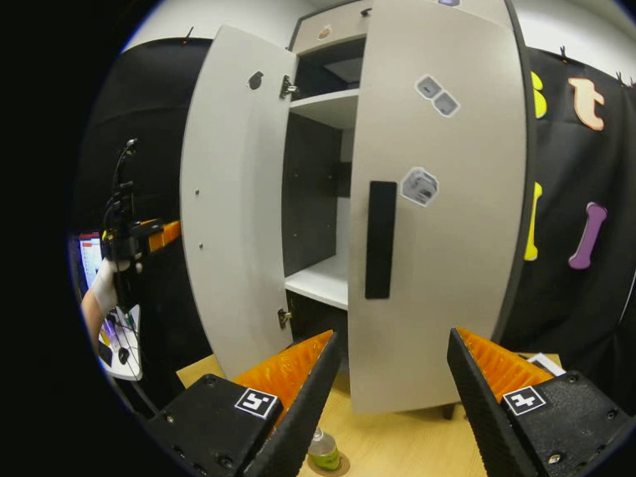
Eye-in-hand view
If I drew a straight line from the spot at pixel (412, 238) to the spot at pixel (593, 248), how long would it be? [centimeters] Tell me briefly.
Roughly 88.1 cm.
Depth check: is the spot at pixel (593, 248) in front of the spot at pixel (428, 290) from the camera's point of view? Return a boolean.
False
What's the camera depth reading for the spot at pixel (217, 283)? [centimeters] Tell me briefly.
Looks like 47.8 cm.
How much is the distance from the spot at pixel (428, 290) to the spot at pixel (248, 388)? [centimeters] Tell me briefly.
Roughly 27.6 cm.
